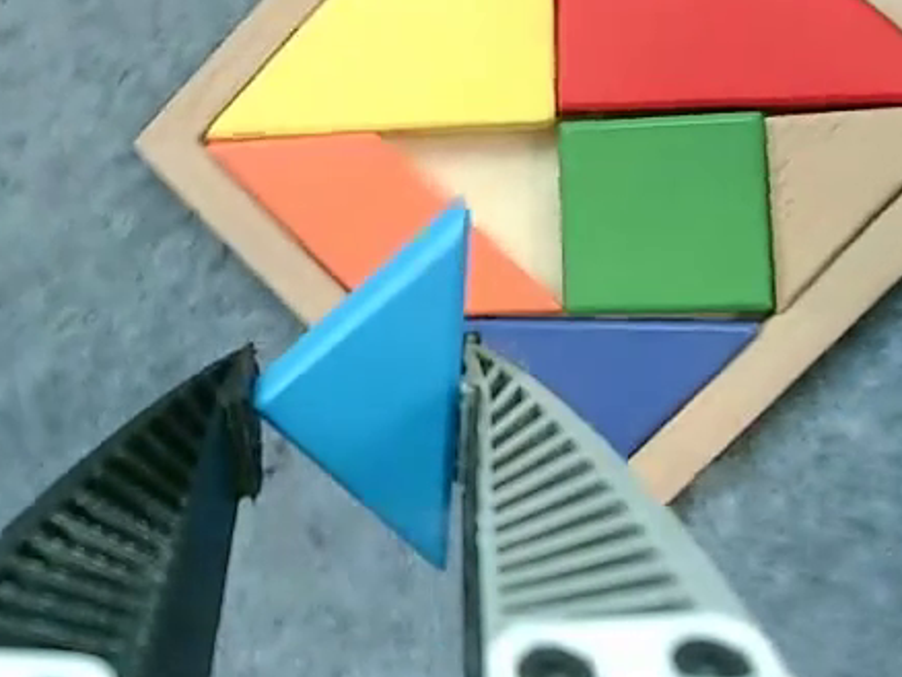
Input: If the camera swivels sideways, in which direction, left or right, is the green square lost before it is ever centred?
Output: left
Input: Which way do you tap the light blue triangle @ column 373, row 389, left or right in this view, to open the gap between it and the green square?
Output: left
Input: Suppose the arm on whichever side of the frame is closer handles the dark blue triangle @ column 622, row 369. Is that the right-side arm?
Output: yes
Input: Which way should the dark blue triangle @ column 622, row 369 slide to reach the nearer side edge of the photo, left or right?
Output: right
Input: If the pale wood-coloured triangle @ column 857, row 171 got shoved toward the light blue triangle @ column 373, row 389, would it move to the right from the camera's view?
Output: no
Input: With scissors working up from the picture's bottom, which of the green square or the light blue triangle @ column 373, row 389 do they reach first?
Output: the light blue triangle
